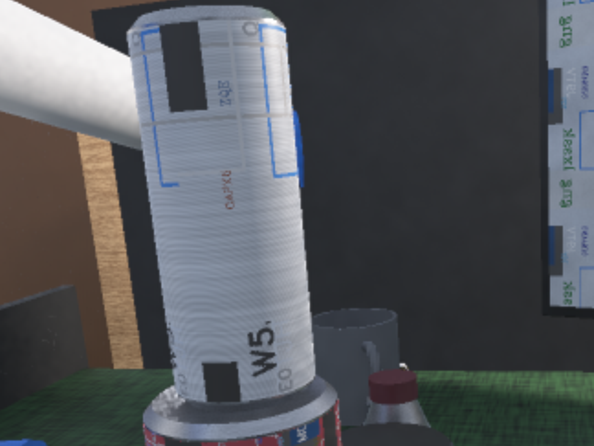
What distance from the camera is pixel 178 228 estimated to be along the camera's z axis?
259mm

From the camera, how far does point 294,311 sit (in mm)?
267

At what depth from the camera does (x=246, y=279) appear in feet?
0.84

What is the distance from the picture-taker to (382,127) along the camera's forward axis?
104.4cm

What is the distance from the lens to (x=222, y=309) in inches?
10.12
